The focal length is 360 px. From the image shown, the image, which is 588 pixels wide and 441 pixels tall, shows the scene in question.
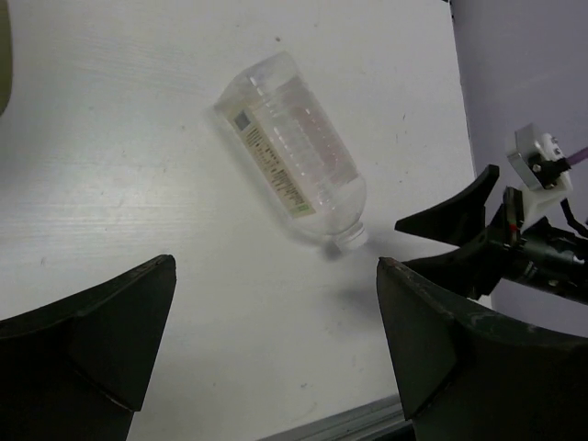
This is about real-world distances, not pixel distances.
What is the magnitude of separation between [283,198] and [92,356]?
32.5cm

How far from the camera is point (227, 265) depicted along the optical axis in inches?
15.53

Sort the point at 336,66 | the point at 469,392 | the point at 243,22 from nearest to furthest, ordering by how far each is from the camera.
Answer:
1. the point at 469,392
2. the point at 243,22
3. the point at 336,66

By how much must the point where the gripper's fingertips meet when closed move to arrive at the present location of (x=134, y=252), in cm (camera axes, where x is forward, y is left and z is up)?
(20.0, 14.3, -1.1)

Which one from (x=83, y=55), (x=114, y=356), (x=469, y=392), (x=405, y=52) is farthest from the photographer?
(x=405, y=52)

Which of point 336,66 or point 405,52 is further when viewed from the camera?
point 405,52

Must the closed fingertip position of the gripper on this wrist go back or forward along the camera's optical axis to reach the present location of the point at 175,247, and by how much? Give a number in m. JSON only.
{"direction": "forward", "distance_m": 0.219}

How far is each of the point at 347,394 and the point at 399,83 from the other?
1.543 ft

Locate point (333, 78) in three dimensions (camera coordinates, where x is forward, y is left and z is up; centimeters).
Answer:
(50.8, -6.6, 20.6)

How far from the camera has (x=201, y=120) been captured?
40.1cm

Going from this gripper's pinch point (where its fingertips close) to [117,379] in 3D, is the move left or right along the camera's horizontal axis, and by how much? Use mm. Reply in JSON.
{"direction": "left", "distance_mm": 43}

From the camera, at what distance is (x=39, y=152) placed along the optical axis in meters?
0.32

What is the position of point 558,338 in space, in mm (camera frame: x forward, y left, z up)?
(64, -49, -21)

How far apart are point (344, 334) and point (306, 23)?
423 mm

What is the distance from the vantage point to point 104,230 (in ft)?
1.11

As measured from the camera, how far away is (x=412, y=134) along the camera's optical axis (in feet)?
1.90

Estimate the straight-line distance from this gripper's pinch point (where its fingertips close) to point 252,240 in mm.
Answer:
266

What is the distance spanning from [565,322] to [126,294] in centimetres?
70.3

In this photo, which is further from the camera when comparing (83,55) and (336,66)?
(336,66)

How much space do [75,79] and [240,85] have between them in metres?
0.16

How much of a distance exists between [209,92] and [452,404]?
40.1 cm

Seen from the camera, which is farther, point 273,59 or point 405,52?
point 405,52

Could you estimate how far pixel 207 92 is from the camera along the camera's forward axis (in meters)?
0.41

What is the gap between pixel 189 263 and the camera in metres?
0.37

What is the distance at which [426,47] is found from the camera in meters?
0.63

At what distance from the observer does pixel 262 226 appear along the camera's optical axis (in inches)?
16.60

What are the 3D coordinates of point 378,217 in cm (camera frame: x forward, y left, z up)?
(51.6, -13.1, 1.0)
